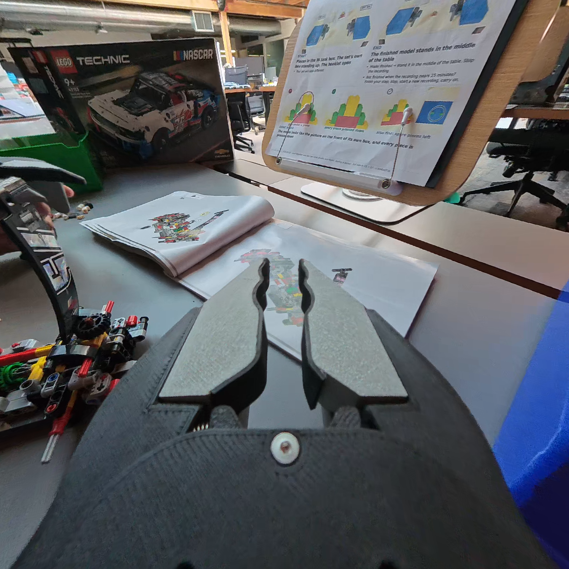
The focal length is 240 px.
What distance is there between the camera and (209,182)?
0.571 meters

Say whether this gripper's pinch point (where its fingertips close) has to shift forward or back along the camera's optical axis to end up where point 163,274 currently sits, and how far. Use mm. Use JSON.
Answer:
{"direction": "forward", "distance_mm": 149}

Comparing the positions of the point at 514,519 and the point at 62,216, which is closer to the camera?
the point at 514,519

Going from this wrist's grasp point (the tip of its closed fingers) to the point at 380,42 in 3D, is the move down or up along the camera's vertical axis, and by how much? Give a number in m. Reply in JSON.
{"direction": "up", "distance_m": 0.301}

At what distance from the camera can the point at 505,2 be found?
0.779 ft

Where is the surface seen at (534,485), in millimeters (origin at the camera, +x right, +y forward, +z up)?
(76, 73, -62)

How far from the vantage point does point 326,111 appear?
36.3 cm

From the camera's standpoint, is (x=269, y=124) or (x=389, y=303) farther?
(x=269, y=124)

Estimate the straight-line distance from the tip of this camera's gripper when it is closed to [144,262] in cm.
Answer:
25.7

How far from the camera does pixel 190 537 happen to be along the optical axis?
0.039 metres

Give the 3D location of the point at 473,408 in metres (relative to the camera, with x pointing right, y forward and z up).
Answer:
(0.132, 0.166, -0.086)

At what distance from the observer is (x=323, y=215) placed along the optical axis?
408 millimetres

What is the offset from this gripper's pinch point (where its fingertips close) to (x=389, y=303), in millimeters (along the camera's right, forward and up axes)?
(107, 89, -33)

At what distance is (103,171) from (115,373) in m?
0.761

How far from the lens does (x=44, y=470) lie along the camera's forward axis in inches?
5.88

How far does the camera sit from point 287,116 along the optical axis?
407 mm

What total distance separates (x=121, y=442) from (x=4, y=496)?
179 mm

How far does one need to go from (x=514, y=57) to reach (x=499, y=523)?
382 millimetres

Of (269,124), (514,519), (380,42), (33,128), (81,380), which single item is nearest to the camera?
(514,519)

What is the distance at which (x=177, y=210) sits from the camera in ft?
1.385

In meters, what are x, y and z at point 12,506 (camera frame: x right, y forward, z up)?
(-0.157, 0.137, -0.127)

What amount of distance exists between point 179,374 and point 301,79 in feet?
1.581

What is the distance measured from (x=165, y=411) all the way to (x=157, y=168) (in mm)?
814

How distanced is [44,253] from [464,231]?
0.454 m

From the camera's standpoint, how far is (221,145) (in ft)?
2.325

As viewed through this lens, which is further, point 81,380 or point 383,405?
point 81,380

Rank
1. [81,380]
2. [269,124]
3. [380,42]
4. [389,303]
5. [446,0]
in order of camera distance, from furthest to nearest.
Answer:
[269,124] > [380,42] > [446,0] > [389,303] > [81,380]
